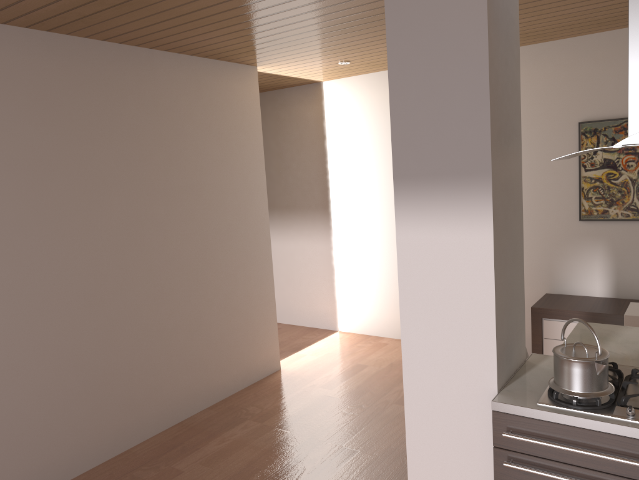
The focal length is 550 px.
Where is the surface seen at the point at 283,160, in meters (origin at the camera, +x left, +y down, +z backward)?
(0.41, -0.90, -6.26)

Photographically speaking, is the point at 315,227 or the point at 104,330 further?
the point at 315,227

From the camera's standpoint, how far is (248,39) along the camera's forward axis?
375 cm

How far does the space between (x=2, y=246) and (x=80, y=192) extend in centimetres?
57

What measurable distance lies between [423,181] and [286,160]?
420 cm

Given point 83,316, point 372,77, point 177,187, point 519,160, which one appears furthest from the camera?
point 372,77

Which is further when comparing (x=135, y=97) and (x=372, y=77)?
(x=372, y=77)

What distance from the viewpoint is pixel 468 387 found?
2.18 metres

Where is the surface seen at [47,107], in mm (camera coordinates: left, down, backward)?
(1603, -776, -3256)

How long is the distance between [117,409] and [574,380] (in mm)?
2907

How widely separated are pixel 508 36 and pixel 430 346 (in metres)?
1.25

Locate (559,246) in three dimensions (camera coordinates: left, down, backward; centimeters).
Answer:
(-204, 6, -470)

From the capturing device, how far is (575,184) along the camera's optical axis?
15.0 ft

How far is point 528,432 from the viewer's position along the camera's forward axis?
6.52 ft

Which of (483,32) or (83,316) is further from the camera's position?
(83,316)

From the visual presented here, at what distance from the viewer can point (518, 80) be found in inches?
89.3

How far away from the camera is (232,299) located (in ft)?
15.0

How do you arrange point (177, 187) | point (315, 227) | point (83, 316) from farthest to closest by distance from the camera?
point (315, 227)
point (177, 187)
point (83, 316)

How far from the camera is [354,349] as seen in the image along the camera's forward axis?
18.0 feet

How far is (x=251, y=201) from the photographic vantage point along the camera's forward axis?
473 cm

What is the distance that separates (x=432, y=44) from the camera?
207cm

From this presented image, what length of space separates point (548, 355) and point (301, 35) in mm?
2574

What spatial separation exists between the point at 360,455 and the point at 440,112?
2309 mm
